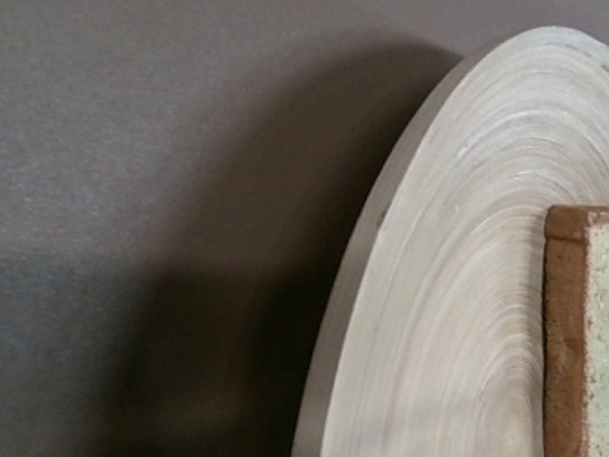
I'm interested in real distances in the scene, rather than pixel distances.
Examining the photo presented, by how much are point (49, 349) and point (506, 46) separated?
0.15 metres

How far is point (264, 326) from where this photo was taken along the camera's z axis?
183mm

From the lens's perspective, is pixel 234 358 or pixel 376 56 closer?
pixel 234 358

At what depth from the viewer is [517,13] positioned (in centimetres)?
29.2

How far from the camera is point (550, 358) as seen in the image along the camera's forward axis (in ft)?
0.90

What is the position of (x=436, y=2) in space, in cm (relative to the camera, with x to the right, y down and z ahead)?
(4.7, -7.9, 24.4)

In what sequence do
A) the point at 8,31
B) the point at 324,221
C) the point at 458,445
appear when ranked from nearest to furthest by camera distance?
the point at 8,31 → the point at 324,221 → the point at 458,445

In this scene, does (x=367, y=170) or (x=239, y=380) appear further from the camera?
(x=367, y=170)

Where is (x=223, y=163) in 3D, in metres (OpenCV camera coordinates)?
(-0.019, -0.016, 0.174)

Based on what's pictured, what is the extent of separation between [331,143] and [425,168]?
3.5 centimetres

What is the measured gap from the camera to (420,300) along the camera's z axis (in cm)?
20.4

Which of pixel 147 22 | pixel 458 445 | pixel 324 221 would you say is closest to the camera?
pixel 147 22

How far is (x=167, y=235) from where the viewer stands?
6.38 inches

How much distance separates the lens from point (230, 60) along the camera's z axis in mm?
176

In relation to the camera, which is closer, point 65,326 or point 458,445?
point 65,326

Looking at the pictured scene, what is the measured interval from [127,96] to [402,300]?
0.09 metres

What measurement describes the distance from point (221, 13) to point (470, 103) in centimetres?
7.4

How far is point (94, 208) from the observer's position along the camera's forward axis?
0.15 metres

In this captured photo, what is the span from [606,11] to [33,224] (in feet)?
1.11

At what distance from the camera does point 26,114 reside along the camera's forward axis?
139 mm

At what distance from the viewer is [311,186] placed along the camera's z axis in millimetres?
197

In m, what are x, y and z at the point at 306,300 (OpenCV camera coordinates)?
(0.001, 0.020, 0.195)

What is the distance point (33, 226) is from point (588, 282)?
20.0 cm
